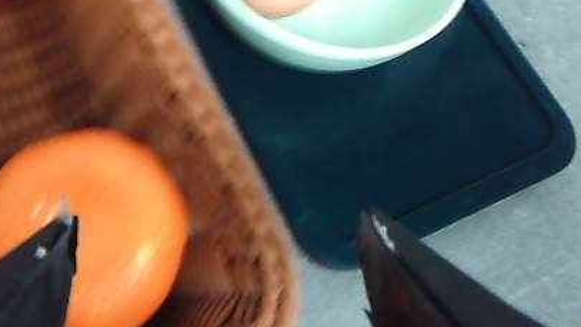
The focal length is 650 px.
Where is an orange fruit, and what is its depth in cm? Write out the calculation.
Pixel: (126, 199)
Opposite edges: (6, 164), (163, 299)
Span in pixels = √((163 − 6)² + (299 − 164)²) = 207 px
Real span ≈ 7.3 cm
Distance from the camera = focal length × real span ÷ span in pixels = 650 × 7.3 ÷ 207 = 22.9 cm
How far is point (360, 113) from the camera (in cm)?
33.5
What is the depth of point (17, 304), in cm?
9.5
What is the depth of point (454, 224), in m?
0.317
